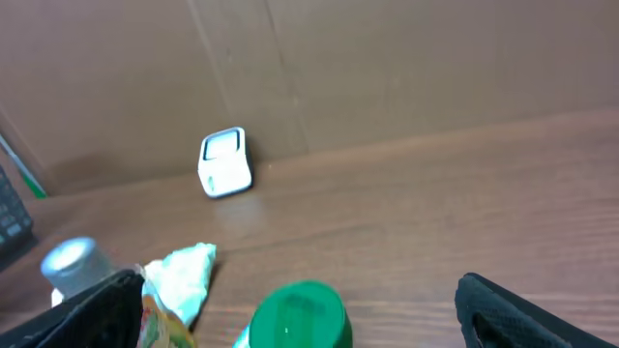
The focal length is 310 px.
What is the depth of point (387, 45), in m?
0.532
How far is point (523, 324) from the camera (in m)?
0.066
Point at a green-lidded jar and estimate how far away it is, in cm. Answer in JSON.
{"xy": [300, 320], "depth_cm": 20.1}
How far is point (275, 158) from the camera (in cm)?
68.4
